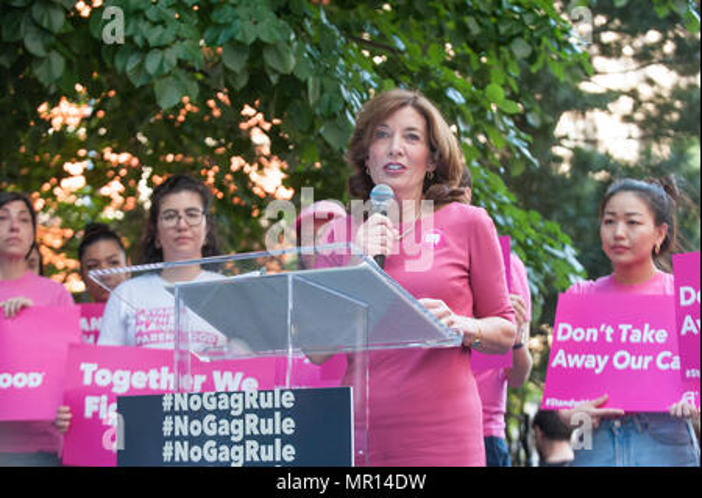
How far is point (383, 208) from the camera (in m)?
6.117
